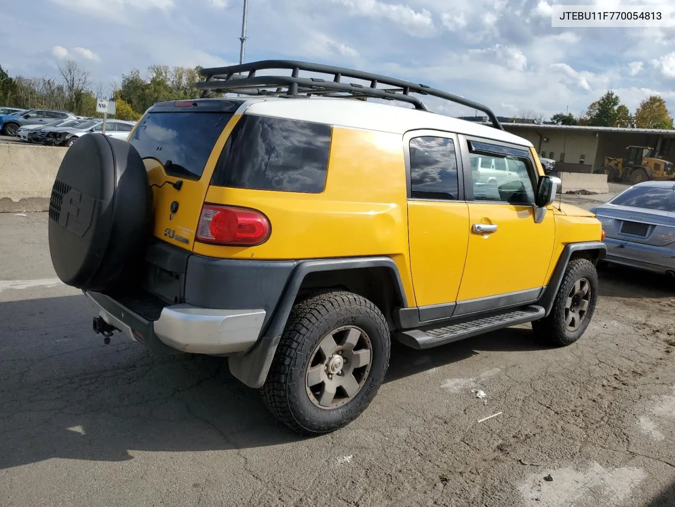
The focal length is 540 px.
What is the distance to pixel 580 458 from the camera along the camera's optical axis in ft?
10.6

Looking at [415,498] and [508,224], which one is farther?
[508,224]

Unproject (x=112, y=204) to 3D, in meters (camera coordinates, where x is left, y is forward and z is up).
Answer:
(1.21, 2.88, 0.26)

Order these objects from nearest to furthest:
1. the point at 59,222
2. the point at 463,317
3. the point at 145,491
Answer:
the point at 145,491, the point at 59,222, the point at 463,317

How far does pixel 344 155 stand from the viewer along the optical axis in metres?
3.14

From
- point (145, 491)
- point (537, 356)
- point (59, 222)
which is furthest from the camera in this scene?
point (537, 356)

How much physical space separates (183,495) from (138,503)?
0.68 ft

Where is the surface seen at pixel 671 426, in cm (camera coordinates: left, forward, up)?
(-231, 372, -120)

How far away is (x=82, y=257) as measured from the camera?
297 centimetres

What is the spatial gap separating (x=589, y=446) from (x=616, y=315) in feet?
11.7

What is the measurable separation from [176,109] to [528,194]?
2873mm

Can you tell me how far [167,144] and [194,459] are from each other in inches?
73.3

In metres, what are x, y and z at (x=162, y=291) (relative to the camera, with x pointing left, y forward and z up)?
(1.00, 3.06, -0.22)

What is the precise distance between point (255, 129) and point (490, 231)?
2000mm

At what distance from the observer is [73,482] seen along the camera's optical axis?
8.68ft

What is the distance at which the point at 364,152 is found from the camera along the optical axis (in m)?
3.24

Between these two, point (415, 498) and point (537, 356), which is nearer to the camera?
point (415, 498)

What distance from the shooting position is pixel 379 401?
3.75 metres

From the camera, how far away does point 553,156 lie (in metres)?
45.2

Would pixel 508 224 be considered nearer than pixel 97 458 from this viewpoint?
No

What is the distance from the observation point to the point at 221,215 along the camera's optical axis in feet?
8.98

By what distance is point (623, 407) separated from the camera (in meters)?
3.95

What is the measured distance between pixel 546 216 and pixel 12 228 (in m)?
7.50
